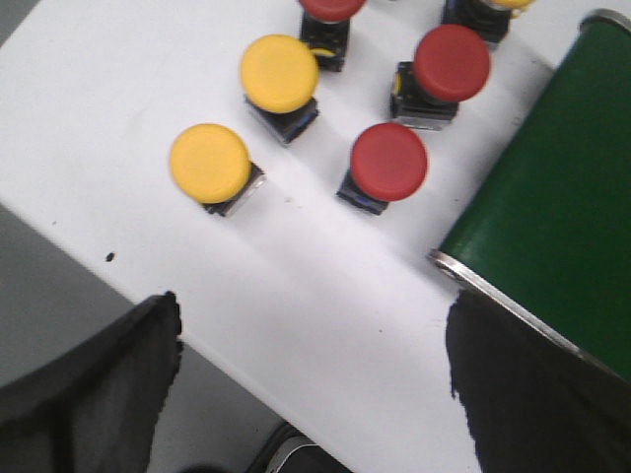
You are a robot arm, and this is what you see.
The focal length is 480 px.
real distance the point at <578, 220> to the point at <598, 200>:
1.5 cm
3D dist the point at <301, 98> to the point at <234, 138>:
3.8 cm
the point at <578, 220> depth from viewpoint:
23.9 cm
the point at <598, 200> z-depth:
24.1 cm
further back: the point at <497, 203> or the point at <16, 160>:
the point at <16, 160>
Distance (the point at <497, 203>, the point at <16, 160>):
27.9 cm
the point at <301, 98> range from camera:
23.3 cm
